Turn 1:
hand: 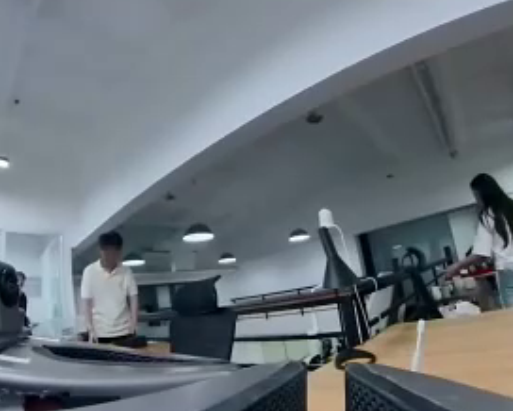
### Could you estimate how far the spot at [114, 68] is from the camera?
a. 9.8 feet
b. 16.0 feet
a

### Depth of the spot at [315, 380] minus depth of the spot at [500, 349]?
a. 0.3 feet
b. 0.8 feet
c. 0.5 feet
b

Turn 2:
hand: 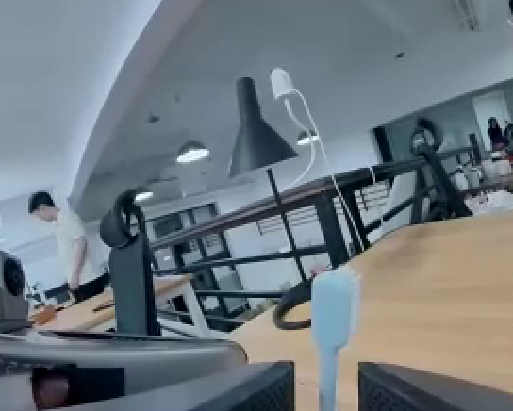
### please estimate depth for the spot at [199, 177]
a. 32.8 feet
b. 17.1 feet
b

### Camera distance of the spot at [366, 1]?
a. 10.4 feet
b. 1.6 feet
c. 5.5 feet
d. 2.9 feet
a

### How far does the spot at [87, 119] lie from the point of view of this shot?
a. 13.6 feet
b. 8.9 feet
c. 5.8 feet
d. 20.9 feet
b

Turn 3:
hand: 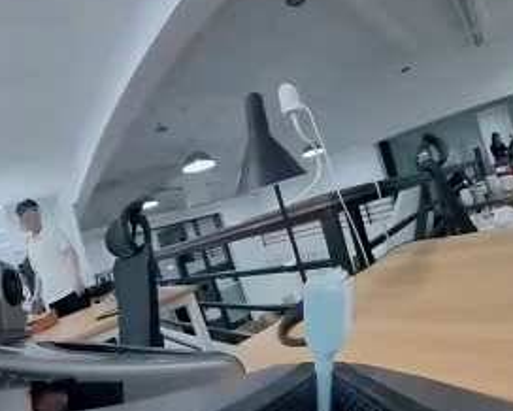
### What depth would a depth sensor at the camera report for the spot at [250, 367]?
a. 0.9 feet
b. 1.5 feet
b

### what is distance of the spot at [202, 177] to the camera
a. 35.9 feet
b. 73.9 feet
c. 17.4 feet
c

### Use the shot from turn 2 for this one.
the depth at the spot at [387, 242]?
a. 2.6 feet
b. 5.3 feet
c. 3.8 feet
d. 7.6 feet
a

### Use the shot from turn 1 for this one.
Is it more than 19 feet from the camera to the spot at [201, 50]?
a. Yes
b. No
b

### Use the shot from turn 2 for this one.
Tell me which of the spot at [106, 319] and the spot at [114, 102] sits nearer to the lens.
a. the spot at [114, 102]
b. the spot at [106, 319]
b

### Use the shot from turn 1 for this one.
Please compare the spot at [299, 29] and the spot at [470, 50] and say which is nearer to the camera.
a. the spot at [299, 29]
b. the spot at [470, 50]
a

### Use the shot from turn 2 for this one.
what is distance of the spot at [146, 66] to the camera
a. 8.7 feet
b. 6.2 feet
b

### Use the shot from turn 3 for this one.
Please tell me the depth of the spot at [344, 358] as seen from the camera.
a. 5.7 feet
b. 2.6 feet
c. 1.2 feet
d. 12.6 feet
c

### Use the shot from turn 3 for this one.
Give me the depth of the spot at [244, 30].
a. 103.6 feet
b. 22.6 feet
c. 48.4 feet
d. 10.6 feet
d

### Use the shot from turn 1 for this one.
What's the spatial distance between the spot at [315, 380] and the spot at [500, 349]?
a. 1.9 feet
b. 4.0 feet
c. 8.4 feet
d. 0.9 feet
a

